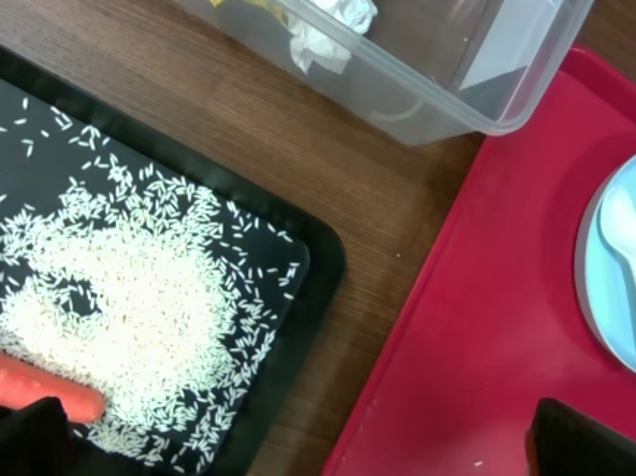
Q: What direction, left or right, puts the gripper in line with the white spoon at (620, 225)?
A: right
Q: The white spoon — how far ahead of the fingertips along the approach axis? In mm, please. A rough figure will do. Digits only.
A: 261
